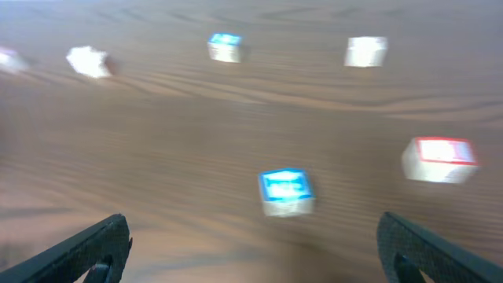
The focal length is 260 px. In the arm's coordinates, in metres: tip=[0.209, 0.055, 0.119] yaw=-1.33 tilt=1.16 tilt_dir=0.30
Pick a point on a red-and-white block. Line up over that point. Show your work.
Red-and-white block: at (438, 158)
Going straight down, the gripper lands: below the image
Error right in the image ≈ 0.153 m
Error up in the image ≈ 0.099 m
Image right, in the arm's axes = (cos(yaw), sin(yaw)) = (cos(-1.33), sin(-1.33)) = (0.238, -0.971)
Image up, in the arm's axes = (-sin(yaw), cos(yaw)) = (0.971, 0.238)
Move = error right · image right + error up · image up = 0.153 · (0.238, -0.971) + 0.099 · (0.971, 0.238) = (0.133, -0.125) m
Goal = tip + move = (0.209, 0.055) + (0.133, -0.125) = (0.342, -0.070) m
Length of the move = √(0.133² + (-0.125)²) = 0.183 m
Lined up already (within 0.02 m)? 0.183 ≥ 0.02, so no
